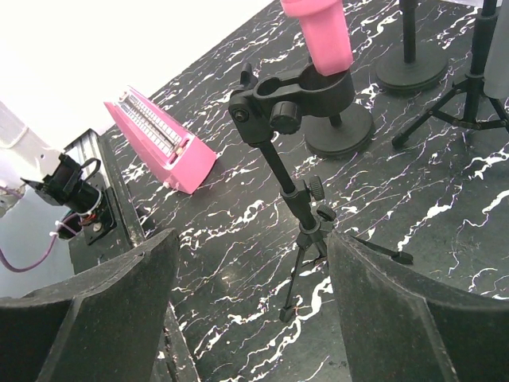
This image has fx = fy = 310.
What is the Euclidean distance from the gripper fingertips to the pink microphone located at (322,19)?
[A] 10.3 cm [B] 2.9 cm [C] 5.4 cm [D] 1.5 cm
A
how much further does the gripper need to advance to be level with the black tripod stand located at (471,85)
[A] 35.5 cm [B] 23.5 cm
B
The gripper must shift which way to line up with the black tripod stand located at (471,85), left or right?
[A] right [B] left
A
